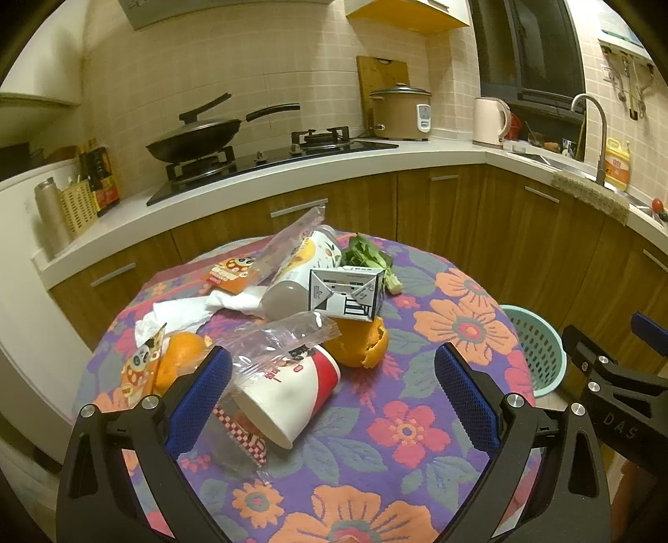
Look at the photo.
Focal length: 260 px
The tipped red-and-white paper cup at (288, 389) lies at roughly 167 millimeters from the camera.
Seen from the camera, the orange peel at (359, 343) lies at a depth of 215 millimeters.
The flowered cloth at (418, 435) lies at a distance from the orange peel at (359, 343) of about 98 millimeters.
